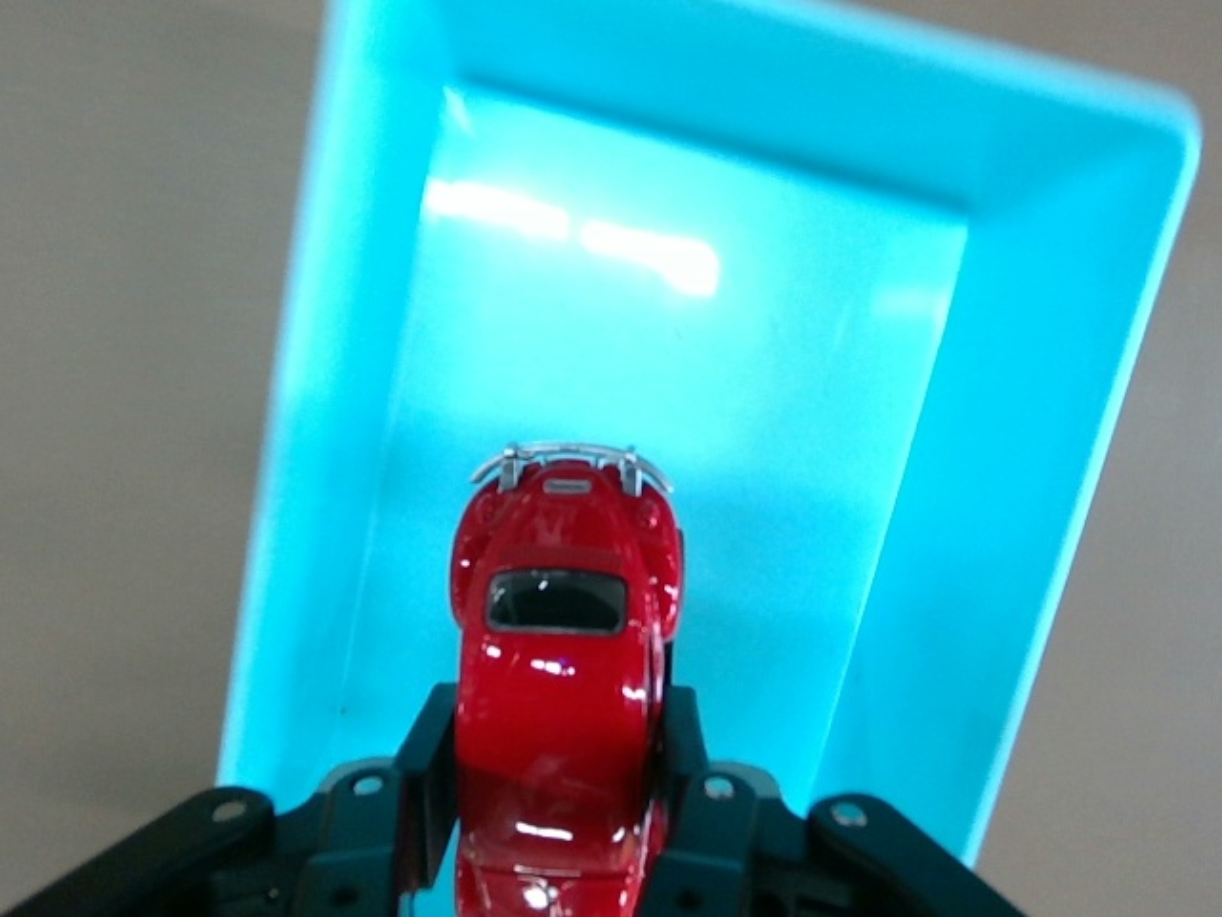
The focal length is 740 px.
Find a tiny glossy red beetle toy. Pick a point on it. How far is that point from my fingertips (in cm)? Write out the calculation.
Where the fingertips would meet: pixel (567, 730), depth ≈ 16.4 cm
Tiny glossy red beetle toy: pixel (566, 660), depth ≈ 12.8 cm
Ahead = object depth − fingertip depth = 12.8 − 16.4 = -3.6 cm
Right of the fingertips ≈ 0.2 cm
Down from the fingertips ≈ -2.5 cm
Total distance = √(ahead² + right² + down²) = √((-3.6)² + 0.2² + (-2.5)²) = 4.4 cm
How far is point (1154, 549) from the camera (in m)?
0.338
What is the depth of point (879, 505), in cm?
32.3
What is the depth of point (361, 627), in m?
0.314
